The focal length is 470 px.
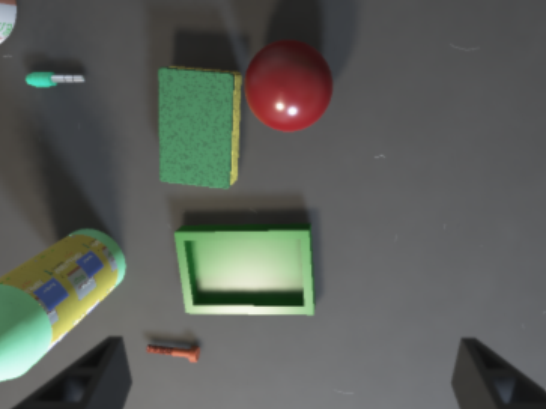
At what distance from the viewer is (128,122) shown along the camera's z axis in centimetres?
41.6

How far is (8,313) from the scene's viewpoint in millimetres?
325

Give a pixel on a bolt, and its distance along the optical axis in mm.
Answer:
(176, 351), 469 mm

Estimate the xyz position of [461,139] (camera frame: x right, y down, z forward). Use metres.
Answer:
(0.153, -0.053, 0.372)

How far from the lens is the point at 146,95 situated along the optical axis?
0.406 meters

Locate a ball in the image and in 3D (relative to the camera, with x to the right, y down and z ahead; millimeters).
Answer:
(288, 84), at (11, -82, 318)

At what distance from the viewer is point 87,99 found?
417 mm

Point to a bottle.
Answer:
(14, 321)

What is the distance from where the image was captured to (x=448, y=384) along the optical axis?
440 mm

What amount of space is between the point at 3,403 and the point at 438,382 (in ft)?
1.576

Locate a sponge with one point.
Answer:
(199, 125)

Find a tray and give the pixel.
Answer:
(247, 268)

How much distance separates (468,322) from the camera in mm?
417

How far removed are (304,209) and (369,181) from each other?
6.2cm

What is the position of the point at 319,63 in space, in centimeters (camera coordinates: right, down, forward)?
(3.3, -9.9, 32.7)

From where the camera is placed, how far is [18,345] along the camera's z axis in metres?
0.325

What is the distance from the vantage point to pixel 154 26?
1.272 feet

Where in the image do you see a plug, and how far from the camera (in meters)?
[53,78], 0.407 meters
